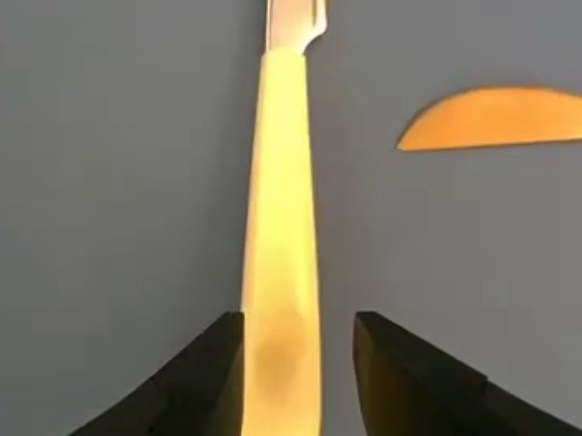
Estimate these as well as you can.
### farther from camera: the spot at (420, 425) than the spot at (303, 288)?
no

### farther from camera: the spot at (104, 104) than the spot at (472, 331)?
no

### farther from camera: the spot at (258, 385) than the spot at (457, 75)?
no

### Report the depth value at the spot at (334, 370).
approximately 14 cm

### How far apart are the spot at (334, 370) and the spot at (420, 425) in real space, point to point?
approximately 7 cm

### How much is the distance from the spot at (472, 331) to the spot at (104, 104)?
approximately 11 cm

